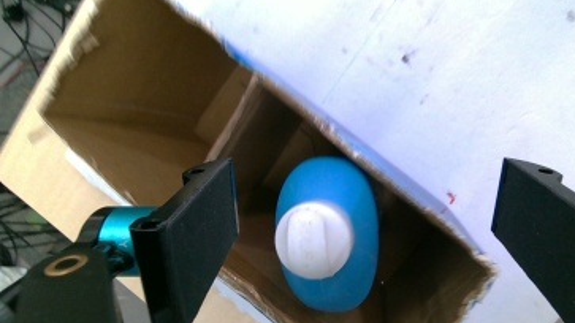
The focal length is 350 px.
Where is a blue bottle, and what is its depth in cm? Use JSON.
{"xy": [330, 235], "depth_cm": 13.7}
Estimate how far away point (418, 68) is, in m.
0.319
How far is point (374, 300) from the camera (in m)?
0.297
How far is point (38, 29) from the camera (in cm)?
113.7
